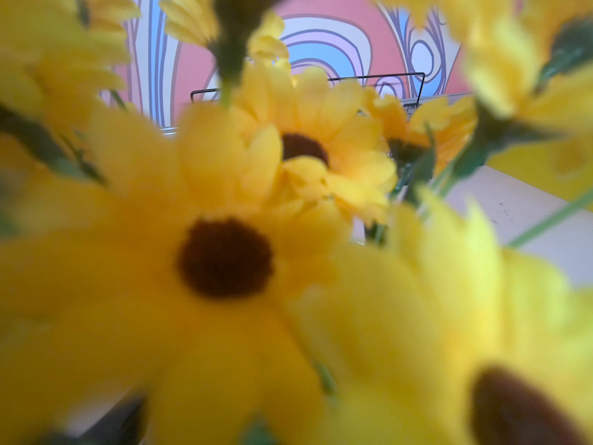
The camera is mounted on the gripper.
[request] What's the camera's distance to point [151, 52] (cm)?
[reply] approximately 31.5 cm
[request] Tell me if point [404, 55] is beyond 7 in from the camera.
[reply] yes
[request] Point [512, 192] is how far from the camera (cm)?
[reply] approximately 28.2 cm
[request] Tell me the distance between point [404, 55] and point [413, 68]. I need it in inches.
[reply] approximately 1.2 in
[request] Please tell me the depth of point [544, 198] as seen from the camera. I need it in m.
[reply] approximately 0.269 m
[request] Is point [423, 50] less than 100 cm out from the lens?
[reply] yes
